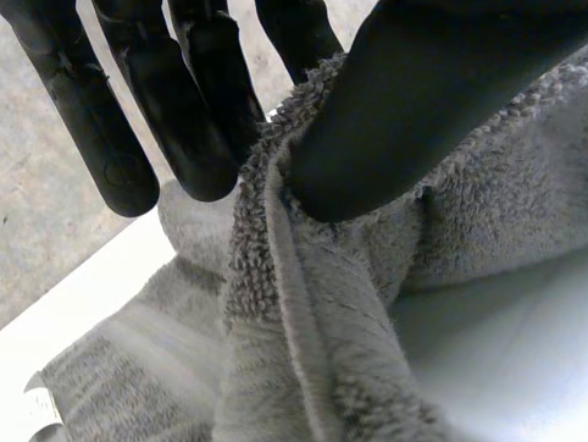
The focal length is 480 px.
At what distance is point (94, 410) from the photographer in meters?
0.254

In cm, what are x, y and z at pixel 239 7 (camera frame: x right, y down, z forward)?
(-8.2, -32.1, 70.4)

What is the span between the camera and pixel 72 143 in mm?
582

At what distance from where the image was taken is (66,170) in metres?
0.581

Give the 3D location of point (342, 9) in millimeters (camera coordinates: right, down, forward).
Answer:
(83, -365, 817)

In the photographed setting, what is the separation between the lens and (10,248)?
0.550 meters

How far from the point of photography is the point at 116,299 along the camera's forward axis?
1.472ft

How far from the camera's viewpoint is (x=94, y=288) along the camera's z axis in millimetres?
505

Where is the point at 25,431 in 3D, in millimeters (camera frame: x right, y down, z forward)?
(-156, 122, 271)

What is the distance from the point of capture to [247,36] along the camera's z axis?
71.4 cm

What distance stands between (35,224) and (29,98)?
0.152 m

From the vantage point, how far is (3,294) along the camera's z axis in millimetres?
549

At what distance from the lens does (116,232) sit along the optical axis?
620 millimetres
